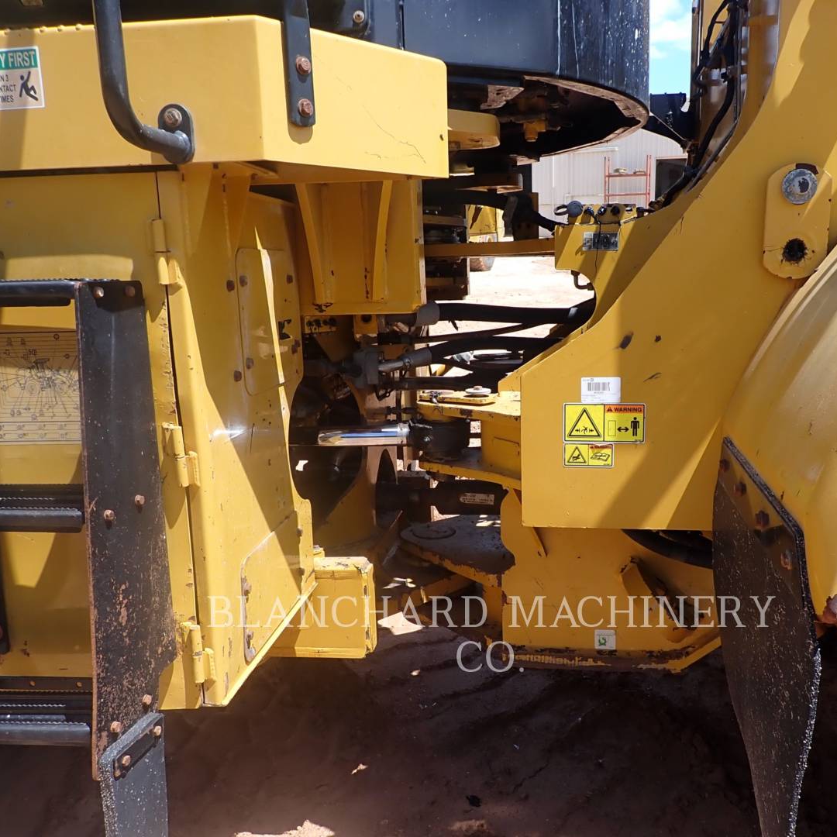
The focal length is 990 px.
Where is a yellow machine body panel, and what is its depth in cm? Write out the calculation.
Pixel: (46, 404)
Edge pixels: (38, 181), (83, 676)
Span in pixels = sqrt((83 - 38)^2 + (676 - 181)^2) = 497 px
True span: about 120.0 cm
Distance from the camera = focal length * true span / span in pixels = 990 * 120.0 / 497 = 239.0 cm
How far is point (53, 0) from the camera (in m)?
2.413
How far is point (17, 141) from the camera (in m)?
2.255
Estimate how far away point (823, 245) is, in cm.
244.4
